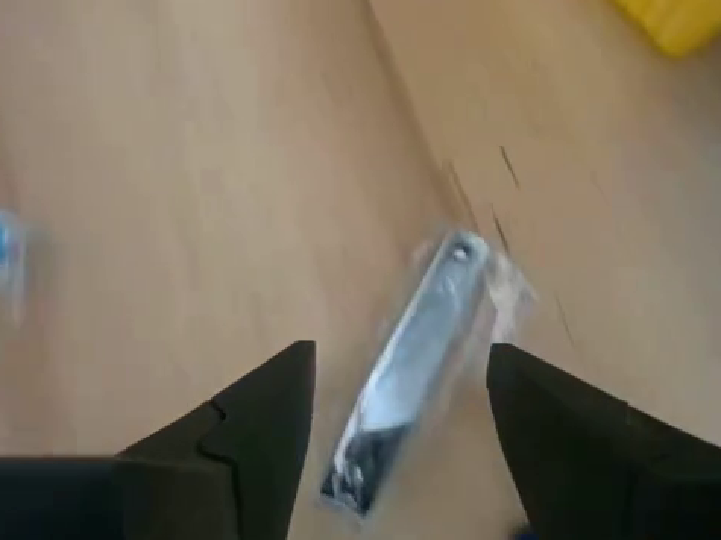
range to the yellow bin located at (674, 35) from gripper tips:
0.12 m.
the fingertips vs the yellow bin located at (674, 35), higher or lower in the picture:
Lower.
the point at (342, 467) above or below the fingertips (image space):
Below.
